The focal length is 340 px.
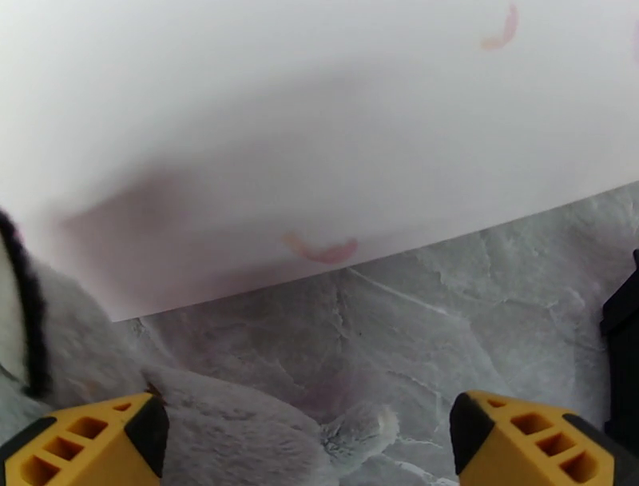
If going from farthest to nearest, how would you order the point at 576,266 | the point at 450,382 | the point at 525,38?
1. the point at 576,266
2. the point at 450,382
3. the point at 525,38

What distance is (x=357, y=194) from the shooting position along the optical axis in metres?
0.223

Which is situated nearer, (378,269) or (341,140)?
(341,140)

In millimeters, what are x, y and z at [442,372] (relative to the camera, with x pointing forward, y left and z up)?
(220, -97, -89)

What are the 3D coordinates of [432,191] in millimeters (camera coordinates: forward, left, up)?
(232, -89, 43)

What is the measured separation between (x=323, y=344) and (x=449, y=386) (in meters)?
0.102

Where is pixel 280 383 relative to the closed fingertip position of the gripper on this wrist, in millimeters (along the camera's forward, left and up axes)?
(150, 24, -52)

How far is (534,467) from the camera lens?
0.148 ft

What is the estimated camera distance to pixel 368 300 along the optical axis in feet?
0.868

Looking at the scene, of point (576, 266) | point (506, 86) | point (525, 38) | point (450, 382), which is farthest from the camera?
point (576, 266)

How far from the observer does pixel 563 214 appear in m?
0.267

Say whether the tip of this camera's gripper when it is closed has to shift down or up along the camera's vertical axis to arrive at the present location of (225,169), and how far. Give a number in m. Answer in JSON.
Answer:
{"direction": "up", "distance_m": 0.096}

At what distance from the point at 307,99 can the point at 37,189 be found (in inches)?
7.28

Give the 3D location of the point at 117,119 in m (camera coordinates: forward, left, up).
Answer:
(0.146, 0.103, 0.070)

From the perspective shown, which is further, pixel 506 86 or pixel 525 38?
pixel 506 86

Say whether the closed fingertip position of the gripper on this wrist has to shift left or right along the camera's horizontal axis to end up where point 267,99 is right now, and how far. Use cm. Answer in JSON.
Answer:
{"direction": "left", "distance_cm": 2.4}

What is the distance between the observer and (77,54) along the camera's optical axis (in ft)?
0.359

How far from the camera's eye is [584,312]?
0.210 meters

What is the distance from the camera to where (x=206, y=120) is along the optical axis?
16.1 cm

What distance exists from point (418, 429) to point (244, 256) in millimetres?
183

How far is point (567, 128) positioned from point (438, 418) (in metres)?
0.248

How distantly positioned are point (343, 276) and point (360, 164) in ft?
0.355

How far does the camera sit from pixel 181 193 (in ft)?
0.643

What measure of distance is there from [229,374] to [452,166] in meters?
0.230

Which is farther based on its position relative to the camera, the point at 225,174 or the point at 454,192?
the point at 454,192

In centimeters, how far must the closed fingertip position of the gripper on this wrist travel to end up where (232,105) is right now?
14.6

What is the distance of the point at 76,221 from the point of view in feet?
0.630
